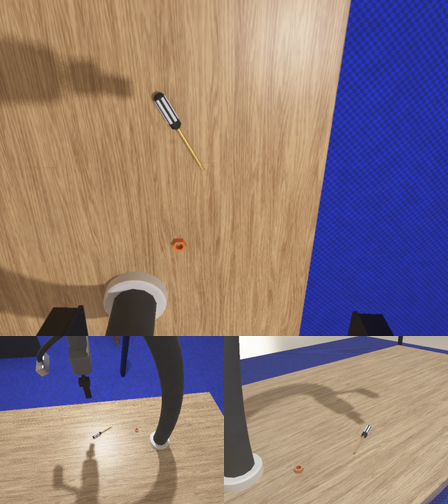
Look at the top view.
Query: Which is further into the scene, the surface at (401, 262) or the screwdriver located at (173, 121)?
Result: surface at (401, 262)
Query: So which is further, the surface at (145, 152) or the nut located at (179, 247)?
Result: nut located at (179, 247)
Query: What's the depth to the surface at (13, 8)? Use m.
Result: 0.338
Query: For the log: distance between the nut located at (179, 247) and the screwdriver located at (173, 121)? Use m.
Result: 0.188
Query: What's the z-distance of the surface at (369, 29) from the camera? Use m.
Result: 1.260
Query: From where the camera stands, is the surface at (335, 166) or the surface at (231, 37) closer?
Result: surface at (231, 37)
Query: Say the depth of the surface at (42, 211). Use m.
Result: 0.440
